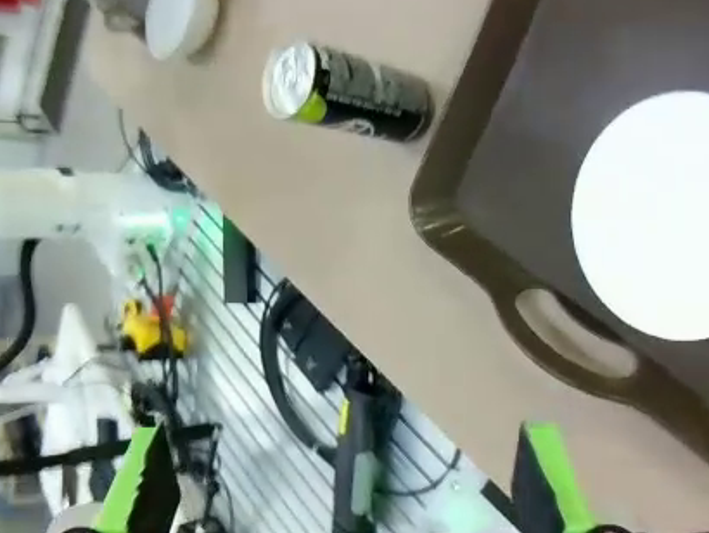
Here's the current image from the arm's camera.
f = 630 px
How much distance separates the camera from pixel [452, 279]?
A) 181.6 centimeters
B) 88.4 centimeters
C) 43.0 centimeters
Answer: C) 43.0 centimeters
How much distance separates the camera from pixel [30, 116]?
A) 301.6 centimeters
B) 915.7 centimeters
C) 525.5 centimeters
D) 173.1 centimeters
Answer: A) 301.6 centimeters
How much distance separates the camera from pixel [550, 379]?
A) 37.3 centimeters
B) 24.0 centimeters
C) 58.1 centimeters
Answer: A) 37.3 centimeters
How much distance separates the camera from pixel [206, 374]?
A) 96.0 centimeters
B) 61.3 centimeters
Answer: A) 96.0 centimeters
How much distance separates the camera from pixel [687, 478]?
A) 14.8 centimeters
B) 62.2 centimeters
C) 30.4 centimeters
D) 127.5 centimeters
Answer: C) 30.4 centimeters
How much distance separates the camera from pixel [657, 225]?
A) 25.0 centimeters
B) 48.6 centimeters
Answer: A) 25.0 centimeters
